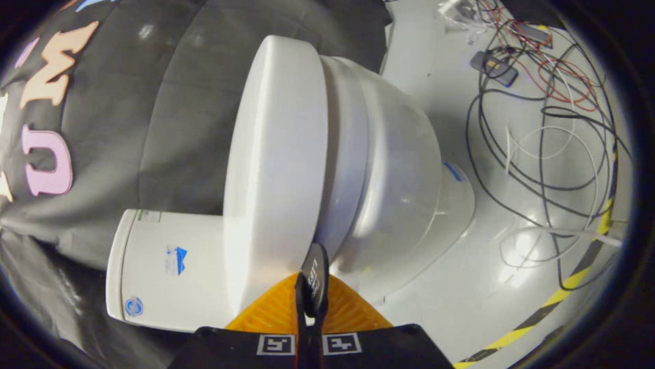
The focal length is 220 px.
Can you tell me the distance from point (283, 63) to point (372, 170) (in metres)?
0.106

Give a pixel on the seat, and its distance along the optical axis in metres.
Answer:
(342, 151), 0.140 metres

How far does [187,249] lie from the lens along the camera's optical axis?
1.283 feet

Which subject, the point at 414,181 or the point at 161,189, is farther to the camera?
the point at 161,189

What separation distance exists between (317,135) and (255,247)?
0.085 metres

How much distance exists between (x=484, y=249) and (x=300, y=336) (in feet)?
1.199

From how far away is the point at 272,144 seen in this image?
0.118 metres

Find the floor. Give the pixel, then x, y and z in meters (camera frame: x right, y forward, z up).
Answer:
(470, 273), at (0.257, 0.305, -0.178)

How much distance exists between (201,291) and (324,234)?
363mm

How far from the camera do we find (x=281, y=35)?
550 mm

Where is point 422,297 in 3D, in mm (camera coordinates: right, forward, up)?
(200, 373, -261)

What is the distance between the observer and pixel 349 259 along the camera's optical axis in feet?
0.533

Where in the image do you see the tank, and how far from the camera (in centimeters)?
[170, 273], 33.0 centimeters

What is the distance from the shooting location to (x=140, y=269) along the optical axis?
0.985 feet

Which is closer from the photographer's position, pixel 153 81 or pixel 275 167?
pixel 275 167

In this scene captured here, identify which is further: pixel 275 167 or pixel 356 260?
pixel 356 260

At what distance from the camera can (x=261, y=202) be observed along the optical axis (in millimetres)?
117

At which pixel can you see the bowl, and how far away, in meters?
[399,164], 0.155 meters

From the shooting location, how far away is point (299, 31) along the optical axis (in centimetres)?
55.9

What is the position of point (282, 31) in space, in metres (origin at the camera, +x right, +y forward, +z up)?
(-0.132, 0.543, 0.562)

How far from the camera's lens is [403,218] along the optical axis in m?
0.168
